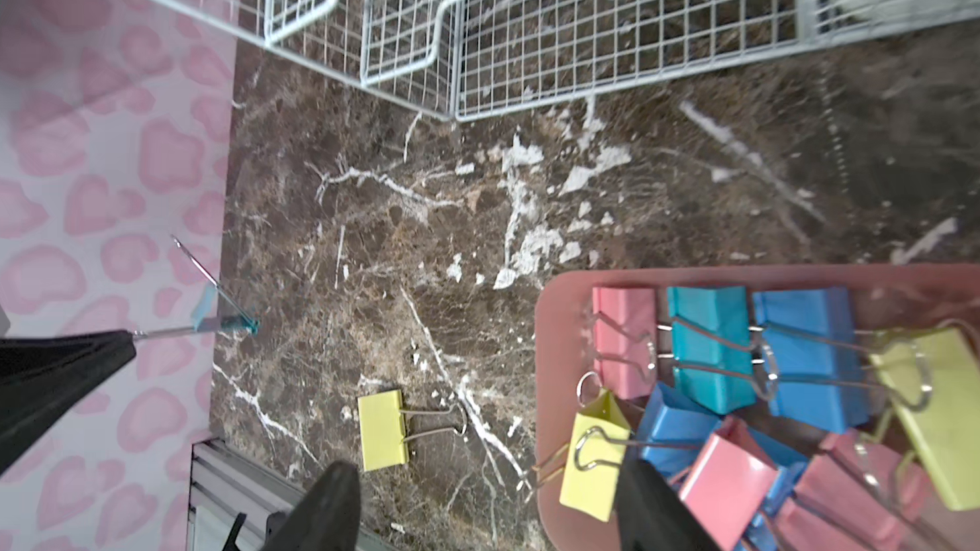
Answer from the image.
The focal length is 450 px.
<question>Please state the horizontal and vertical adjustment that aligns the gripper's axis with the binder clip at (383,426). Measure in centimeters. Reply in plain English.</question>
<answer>To center the binder clip at (383,426) on the tool axis, the gripper moves 7.7 centimeters left and 18.8 centimeters down.</answer>
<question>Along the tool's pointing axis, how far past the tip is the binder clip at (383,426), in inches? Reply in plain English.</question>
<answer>In the gripper's forward direction, the gap from the tips to the binder clip at (383,426) measures 7.1 inches.</answer>
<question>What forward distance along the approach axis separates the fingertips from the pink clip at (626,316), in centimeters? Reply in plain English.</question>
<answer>Moving straight along its axis, the tool tip reaches the level of the pink clip at (626,316) after 11.9 centimeters.</answer>
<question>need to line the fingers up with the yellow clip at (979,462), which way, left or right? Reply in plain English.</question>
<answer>To line up with the yellow clip at (979,462), the gripper must shift right.</answer>
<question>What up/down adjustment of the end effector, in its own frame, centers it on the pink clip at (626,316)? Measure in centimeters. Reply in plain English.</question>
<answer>The TCP, moving up or down in the tool frame to center on the pink clip at (626,316), needs to go 4.6 centimeters down.</answer>
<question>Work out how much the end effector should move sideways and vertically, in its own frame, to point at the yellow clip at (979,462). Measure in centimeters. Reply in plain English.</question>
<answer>To line the gripper up with the yellow clip at (979,462) in its own frame, it should move 15.9 centimeters right and 3.7 centimeters down.</answer>
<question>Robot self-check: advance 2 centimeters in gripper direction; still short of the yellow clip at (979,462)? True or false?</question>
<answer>True.</answer>
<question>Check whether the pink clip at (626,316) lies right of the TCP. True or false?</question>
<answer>True.</answer>
